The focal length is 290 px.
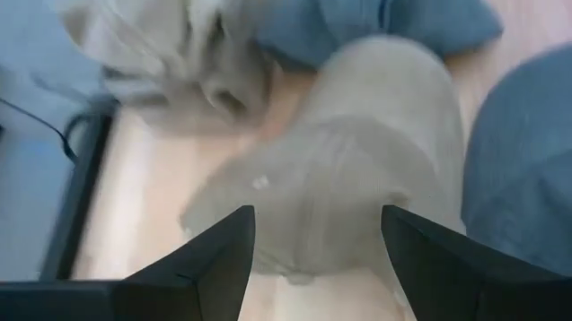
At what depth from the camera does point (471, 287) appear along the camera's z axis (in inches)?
2.37

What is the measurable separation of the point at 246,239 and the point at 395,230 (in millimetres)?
48

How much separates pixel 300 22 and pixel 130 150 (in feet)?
0.737

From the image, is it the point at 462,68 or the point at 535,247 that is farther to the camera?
the point at 462,68

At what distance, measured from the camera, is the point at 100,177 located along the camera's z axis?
0.318m

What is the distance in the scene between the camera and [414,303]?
0.274 feet

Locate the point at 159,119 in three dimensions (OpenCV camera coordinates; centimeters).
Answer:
(-11.9, -3.9, 27.5)

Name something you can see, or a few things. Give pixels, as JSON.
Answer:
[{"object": "tan cap", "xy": [359, 178]}]

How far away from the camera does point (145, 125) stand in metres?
0.324

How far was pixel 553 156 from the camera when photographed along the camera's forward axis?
0.179m

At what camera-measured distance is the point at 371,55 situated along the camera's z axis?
0.647 ft

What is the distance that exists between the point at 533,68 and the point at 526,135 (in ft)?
0.171

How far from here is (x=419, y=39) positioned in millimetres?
220

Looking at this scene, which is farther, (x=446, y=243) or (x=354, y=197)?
(x=354, y=197)

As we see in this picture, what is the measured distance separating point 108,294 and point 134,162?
12.33 inches

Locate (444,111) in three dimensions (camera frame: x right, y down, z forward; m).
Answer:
(0.106, -0.033, 0.193)

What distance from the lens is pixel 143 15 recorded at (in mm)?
214

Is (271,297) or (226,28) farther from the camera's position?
(271,297)
